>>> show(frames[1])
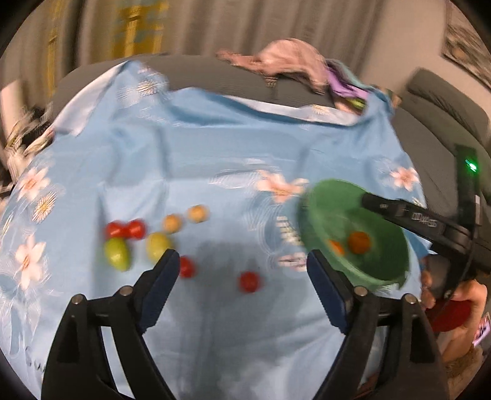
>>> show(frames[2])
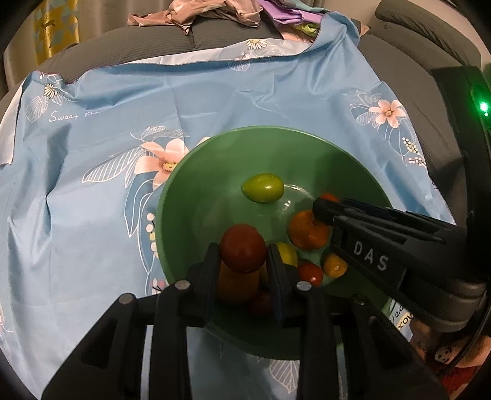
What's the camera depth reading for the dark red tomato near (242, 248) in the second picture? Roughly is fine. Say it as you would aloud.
One hundred eight millimetres.
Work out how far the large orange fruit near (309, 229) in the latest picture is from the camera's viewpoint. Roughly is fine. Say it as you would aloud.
One hundred seventy-four millimetres.
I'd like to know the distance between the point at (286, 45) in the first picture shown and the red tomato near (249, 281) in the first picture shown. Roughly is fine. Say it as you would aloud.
Seven hundred thirty millimetres.
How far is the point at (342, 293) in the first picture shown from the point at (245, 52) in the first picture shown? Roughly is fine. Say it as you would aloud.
One thousand one hundred four millimetres.
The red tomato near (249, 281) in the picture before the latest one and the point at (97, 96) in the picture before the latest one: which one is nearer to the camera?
The red tomato near (249, 281) in the picture before the latest one.
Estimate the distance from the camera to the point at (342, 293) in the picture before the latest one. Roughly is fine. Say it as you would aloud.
Sixty-seven millimetres.
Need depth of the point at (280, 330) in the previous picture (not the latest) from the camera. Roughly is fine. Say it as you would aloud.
One hundred eighty-one millimetres.
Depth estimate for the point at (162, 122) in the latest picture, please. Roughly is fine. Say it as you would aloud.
Two hundred ninety millimetres.
